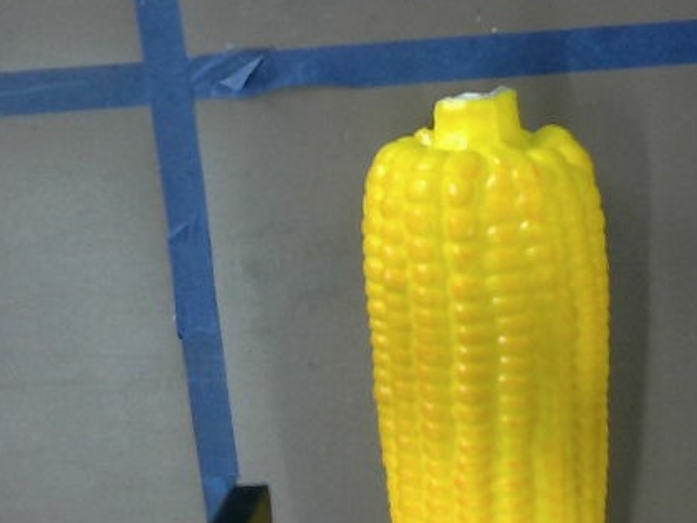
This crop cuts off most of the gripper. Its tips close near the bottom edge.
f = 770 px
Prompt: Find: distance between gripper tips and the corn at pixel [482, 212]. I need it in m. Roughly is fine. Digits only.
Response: 0.06

